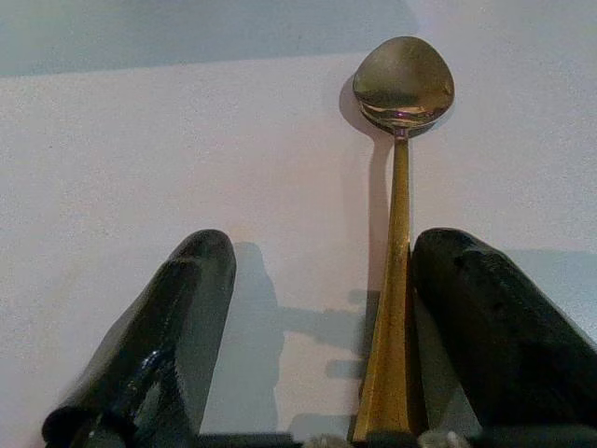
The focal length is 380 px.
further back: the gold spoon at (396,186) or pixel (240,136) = pixel (240,136)
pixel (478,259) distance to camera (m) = 0.08
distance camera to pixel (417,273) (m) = 0.10
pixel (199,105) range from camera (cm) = 15
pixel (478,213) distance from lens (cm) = 12
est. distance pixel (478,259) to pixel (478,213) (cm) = 5
